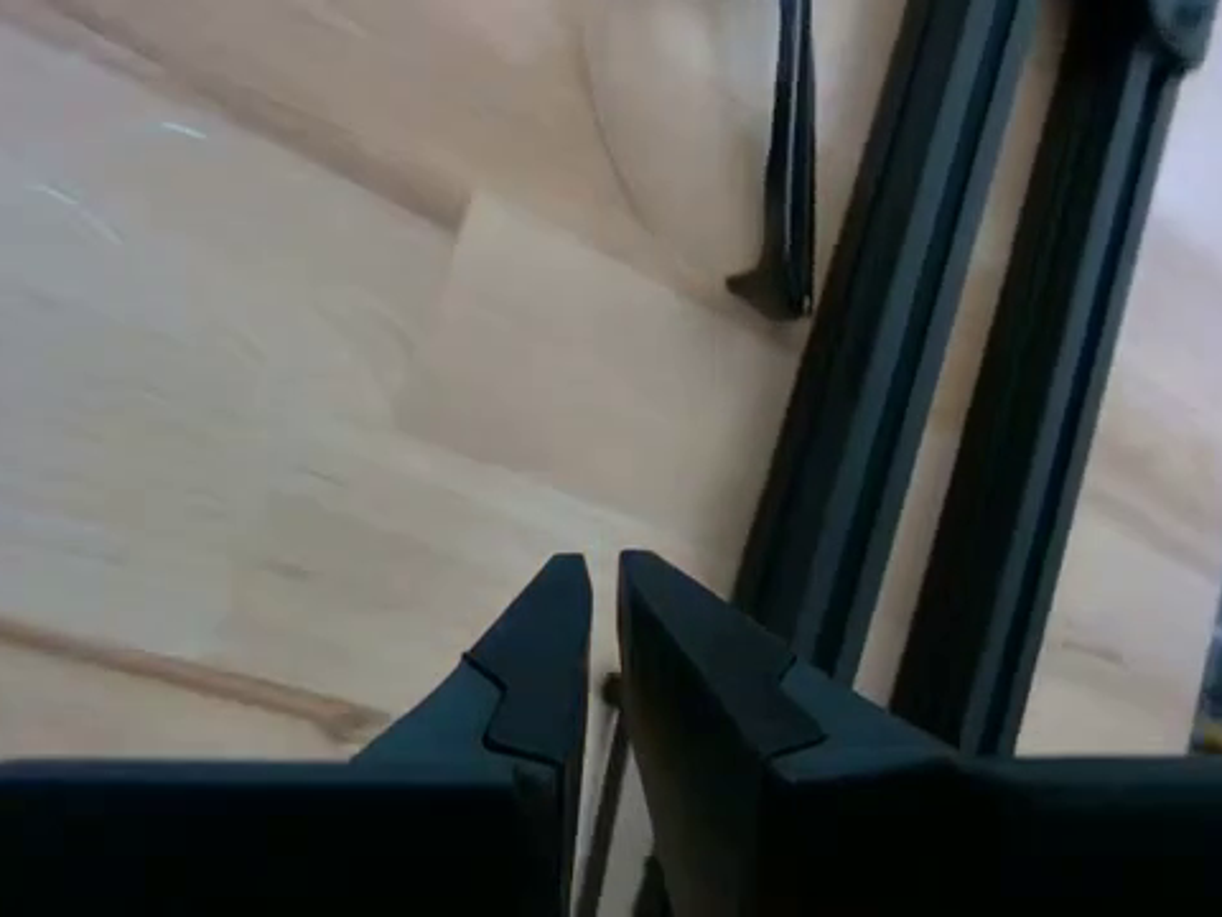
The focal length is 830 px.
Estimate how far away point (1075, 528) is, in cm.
22.6
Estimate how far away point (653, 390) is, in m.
0.171
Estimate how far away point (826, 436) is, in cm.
17.6
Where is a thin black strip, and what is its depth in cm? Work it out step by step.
Position in the image: (1131, 52)
Edge pixels: (985, 347), (1103, 380)
Size in pixels = sqrt((1103 - 985)^2 + (380 - 347)^2) = 123 px
Actual size: about 3.0 cm
Distance = focal length * actual size / size in pixels = 830 * 3.0 / 123 = 20.2 cm
